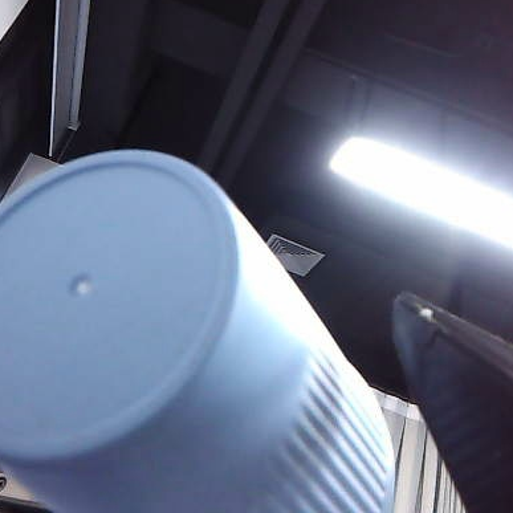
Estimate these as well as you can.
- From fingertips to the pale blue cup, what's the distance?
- 5.1 cm.
